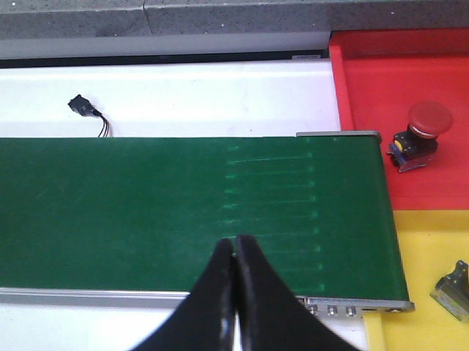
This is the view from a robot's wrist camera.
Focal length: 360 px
Query: I want to touch the red tray at x=366, y=81. How should I move, in my own frame? Answer in mm. Answer in a sentence.
Result: Reaching the red tray at x=366, y=81 means the fingers travel 167 millimeters to the right, 14 millimeters up and 358 millimeters forward.
Query: Must the jaws be moved left so they line up with the yellow tray at x=418, y=293? Return a boolean.
Result: False
Query: How far apart are the fingertips and the red button at x=421, y=131? Answer in mm. Answer in a sentence.
Result: From the end effector fingertips to the red button at x=421, y=131 it is 277 millimeters.
Query: How much lateral travel brings the tool tip in line with the belt at x=111, y=205? Answer in mm. Answer in a sentence.
Result: Measured sideways from the fingers, the position of the belt at x=111, y=205 is 109 millimeters to the left.
Query: how far forward along the gripper's pointing direction is the belt at x=111, y=205 relative to the finger tips
Answer in mm. Answer in a sentence.
Result: Projected onto the approach axis, the distance from the fingertips to the belt at x=111, y=205 comes to 190 millimeters.
Query: Would the jaws have to travel up or down in the wrist-cam image to be aimed directly at the yellow tray at x=418, y=293? Answer in a sentence.
Result: In the gripper's camera frame, the direction toward the yellow tray at x=418, y=293 is down.
Query: Along the gripper's forward direction, how far do the fingertips have left to the yellow tray at x=418, y=293? Answer in mm. Answer in a sentence.
Result: Only counting the approach direction, the yellow tray at x=418, y=293 is forward of the fingertip plane by 159 millimeters.
